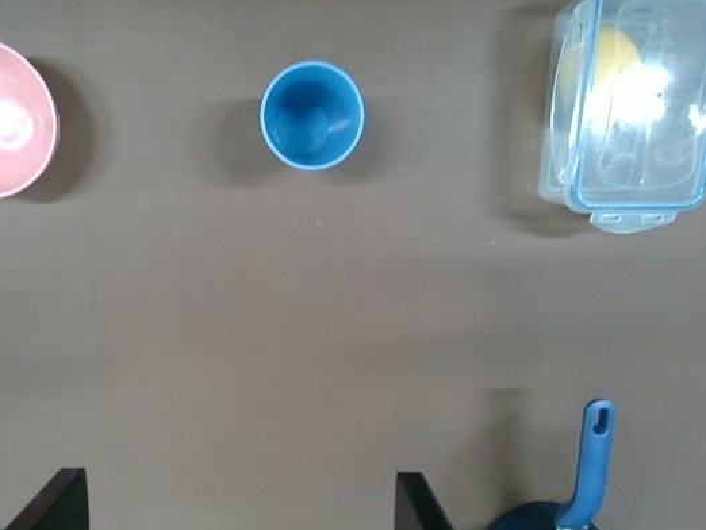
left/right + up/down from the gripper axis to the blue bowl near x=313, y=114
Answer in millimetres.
45 to the right, 194 up

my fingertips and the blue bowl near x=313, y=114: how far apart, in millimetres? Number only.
426

